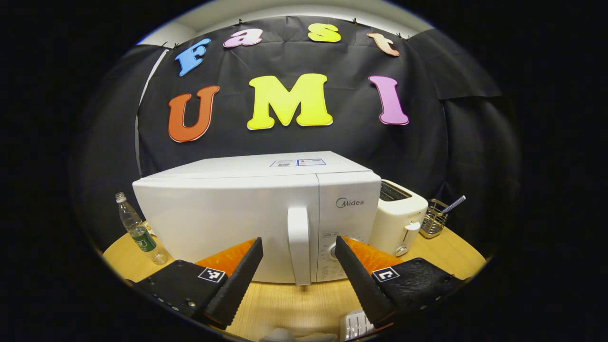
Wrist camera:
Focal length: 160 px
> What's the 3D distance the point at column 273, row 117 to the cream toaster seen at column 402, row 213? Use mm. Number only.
572
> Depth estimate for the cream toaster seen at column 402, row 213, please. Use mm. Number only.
208
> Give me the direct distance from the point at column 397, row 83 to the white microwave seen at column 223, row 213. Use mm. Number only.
893
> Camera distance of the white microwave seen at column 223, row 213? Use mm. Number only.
155
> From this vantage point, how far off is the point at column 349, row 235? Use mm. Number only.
170
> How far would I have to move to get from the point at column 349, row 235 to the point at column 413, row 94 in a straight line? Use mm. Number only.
840
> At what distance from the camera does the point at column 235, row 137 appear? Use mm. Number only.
564
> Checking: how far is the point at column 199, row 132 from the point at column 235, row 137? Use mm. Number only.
181
